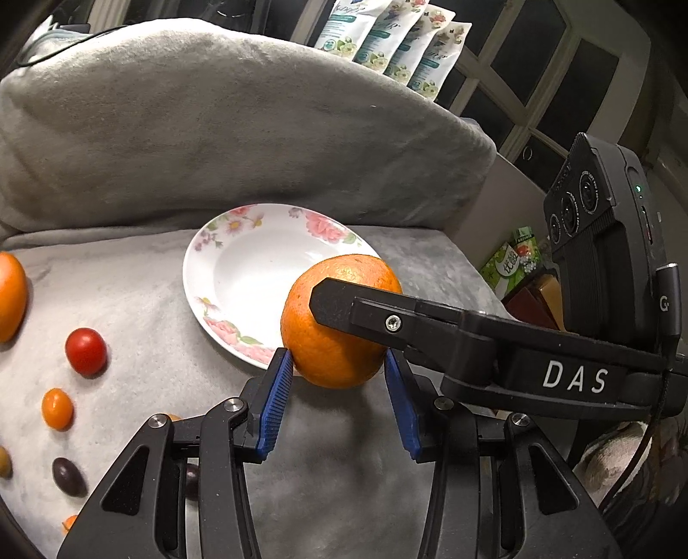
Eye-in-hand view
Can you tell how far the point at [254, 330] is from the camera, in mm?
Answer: Approx. 180 mm.
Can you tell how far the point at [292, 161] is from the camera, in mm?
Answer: Approx. 232 mm.
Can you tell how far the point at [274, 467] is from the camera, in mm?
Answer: Approx. 130 mm.
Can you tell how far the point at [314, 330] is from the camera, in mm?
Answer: Approx. 110 mm.
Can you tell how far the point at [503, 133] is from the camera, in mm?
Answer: Approx. 1326 mm.
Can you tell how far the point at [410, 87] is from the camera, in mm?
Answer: Approx. 394 mm.
